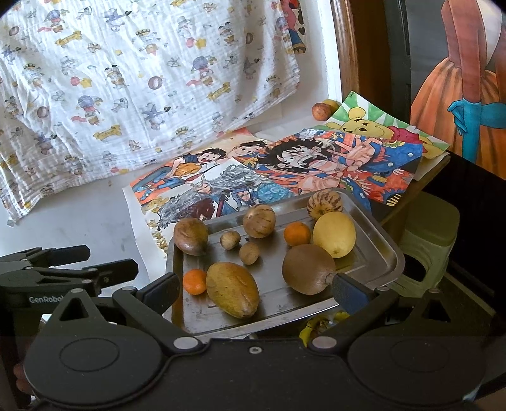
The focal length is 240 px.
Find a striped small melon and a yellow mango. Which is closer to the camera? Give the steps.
Striped small melon: pixel (323, 204), depth ≈ 31.7 cm
Yellow mango: pixel (232, 289), depth ≈ 24.0 cm
Compare the depths: 24.0 < 31.7
Closer to the camera: yellow mango
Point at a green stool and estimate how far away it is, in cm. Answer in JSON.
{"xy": [426, 234], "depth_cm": 60.6}
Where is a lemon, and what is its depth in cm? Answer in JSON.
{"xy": [334, 234], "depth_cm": 26.8}
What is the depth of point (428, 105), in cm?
61.0
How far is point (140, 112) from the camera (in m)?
0.49
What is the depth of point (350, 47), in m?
0.56
